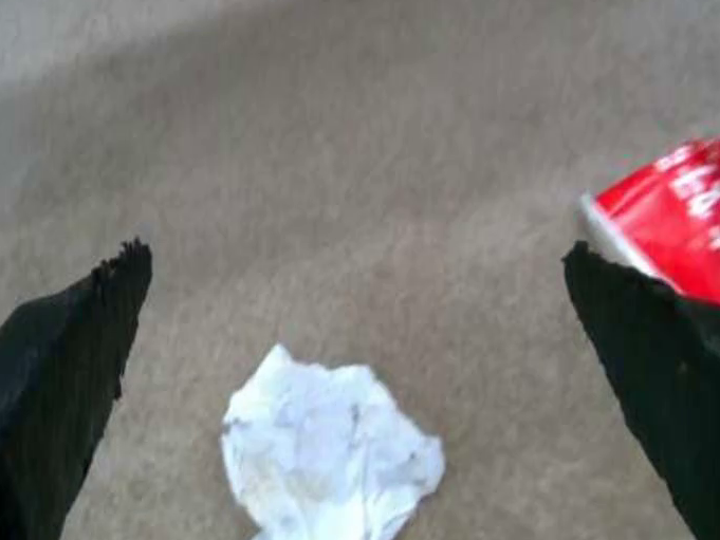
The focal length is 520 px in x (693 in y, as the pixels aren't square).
1. Along the viewing direction, how far away is the spot at (516, 45)?
Options: 1429 mm | 350 mm | 707 mm
350 mm
2. For the spot at (711, 218) and the spot at (429, 84), whose distance to the camera is larger?
Options: the spot at (429, 84) | the spot at (711, 218)
the spot at (429, 84)
3. Could you estimate how far the spot at (629, 211) is from the camera?
Options: 183 mm | 117 mm | 285 mm
285 mm
4. Could you work out the distance between the spot at (516, 45) and the spot at (429, 84)?
Options: 30 mm | 61 mm
61 mm
5. How far does the spot at (169, 204) lie from the point of view of this shot?
Options: 329 mm | 166 mm
329 mm
6. What's the distance to the spot at (364, 167) from the camera position?
Options: 324 mm | 213 mm
324 mm
7. Estimate the camera's range to the spot at (585, 183).
Options: 496 mm | 111 mm | 301 mm | 183 mm
301 mm
